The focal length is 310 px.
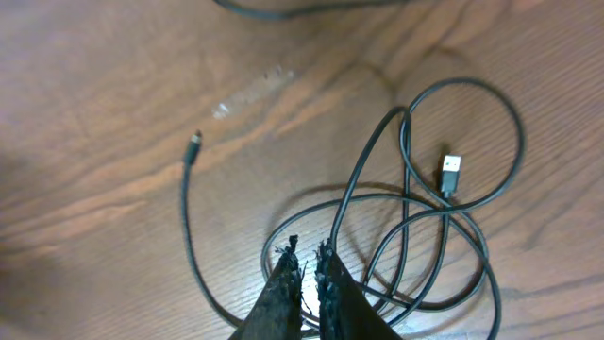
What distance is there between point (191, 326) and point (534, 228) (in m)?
0.31

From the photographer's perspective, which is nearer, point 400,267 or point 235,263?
point 400,267

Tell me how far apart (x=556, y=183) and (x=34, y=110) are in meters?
0.48

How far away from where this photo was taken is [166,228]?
288mm

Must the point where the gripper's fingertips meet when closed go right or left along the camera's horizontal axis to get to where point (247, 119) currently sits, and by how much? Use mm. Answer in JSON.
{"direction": "left", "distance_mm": 46}

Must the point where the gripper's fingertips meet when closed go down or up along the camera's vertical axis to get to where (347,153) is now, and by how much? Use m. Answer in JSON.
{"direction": "up", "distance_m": 0.048}

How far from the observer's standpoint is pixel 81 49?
0.973 feet

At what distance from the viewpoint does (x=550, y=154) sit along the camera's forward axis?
24.6 cm

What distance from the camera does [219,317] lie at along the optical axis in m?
0.28

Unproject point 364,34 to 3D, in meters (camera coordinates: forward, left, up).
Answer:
(0.263, -0.057, 0.116)

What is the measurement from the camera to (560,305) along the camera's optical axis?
24.5cm

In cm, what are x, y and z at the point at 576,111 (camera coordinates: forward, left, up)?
(24.3, -22.2, 4.5)

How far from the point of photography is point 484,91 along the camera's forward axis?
0.25 meters

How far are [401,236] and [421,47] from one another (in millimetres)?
161

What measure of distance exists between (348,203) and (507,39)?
0.616ft

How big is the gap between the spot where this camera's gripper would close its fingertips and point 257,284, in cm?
19.9

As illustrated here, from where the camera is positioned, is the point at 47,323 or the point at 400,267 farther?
the point at 47,323

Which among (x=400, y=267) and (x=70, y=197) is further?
(x=70, y=197)

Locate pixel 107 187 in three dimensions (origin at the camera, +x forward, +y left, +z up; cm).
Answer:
(29.5, 18.6, -1.8)

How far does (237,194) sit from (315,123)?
0.10 metres

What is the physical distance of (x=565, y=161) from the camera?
24.4cm

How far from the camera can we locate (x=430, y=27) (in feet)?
0.84

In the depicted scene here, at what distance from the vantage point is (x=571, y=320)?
0.801 ft

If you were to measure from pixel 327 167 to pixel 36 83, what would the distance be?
0.989 ft

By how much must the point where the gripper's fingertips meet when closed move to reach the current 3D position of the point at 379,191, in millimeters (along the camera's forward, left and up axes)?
(168, -69, 16)
